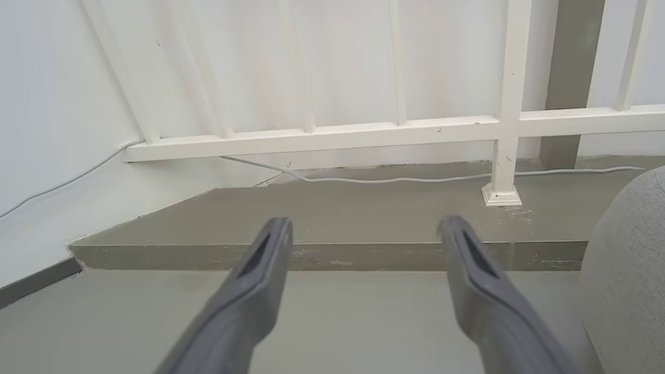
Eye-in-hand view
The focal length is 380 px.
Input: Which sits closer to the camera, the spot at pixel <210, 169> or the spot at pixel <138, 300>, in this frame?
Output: spot at pixel <138, 300>
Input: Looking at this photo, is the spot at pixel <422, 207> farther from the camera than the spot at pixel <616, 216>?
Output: yep
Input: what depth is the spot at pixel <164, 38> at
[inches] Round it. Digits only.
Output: 34
